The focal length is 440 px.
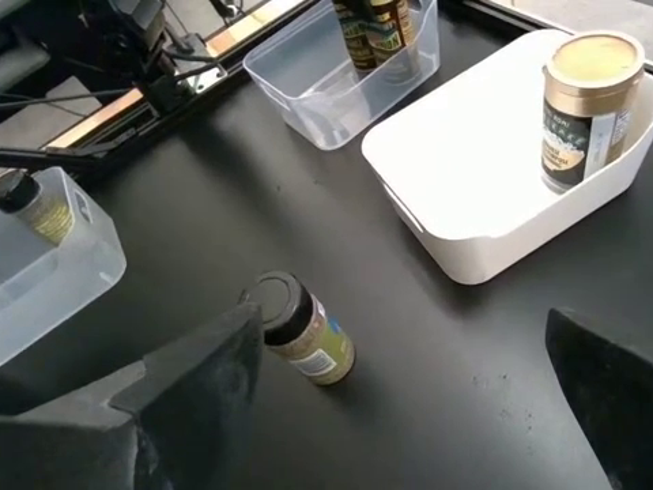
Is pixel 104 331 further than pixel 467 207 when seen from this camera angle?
Yes

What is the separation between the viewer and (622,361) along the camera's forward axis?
0.245 feet

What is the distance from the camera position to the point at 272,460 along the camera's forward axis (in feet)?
1.08

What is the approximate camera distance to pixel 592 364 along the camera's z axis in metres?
0.08

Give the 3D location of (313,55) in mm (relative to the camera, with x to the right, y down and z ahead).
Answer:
(-16, -254, 593)

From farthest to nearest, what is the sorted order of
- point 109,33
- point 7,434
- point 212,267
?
point 109,33 > point 212,267 > point 7,434

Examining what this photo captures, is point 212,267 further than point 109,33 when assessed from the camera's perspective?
No

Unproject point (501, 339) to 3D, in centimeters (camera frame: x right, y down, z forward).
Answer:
(12.9, 7.0, 31.4)

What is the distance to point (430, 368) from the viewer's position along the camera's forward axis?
1.060ft

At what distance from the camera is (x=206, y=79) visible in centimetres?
67.6

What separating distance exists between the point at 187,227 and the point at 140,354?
0.15m

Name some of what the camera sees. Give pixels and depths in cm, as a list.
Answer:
- grey-topped jar [299, 328]: 27.6 cm

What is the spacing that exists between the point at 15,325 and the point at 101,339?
89 millimetres

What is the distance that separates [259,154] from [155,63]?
8.29 inches

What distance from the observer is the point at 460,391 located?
305 millimetres

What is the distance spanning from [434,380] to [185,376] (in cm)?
27.6

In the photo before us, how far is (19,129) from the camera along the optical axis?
2.947ft

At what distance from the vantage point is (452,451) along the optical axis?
0.29m
